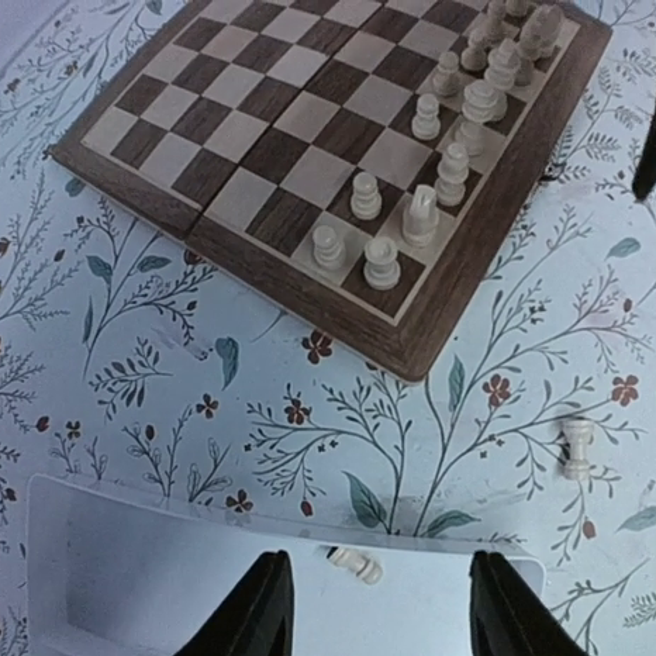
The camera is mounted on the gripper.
> Should you shift left or right to be lined up with the pale pawn at (x=427, y=125)?
From what I can see, right.
> How far must the arm move sideways so the gripper is aligned with the board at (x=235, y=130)?
8.5 cm to the left.
> left or right for the white three-compartment tray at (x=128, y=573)
The white three-compartment tray? left.
> How much approach distance remains between the fingertips and the pale pawn at (x=427, y=125)?
20.0 cm along the approach axis.
